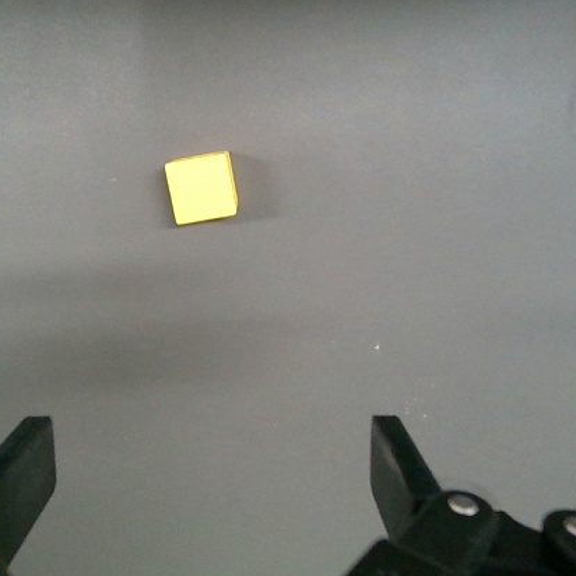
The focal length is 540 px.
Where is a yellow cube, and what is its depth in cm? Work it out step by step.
Position in the image: (200, 179)
Edge pixels: (196, 155), (207, 220)
Size in the image = √((207 - 196)² + (220 - 155)²) = 66 px
True size ≈ 5.2 cm
Depth = focal length × true size / size in the image = 540 × 5.2 / 66 = 42.5 cm
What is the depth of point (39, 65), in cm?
46.1
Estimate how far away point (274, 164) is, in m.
0.473
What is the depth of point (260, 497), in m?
0.540
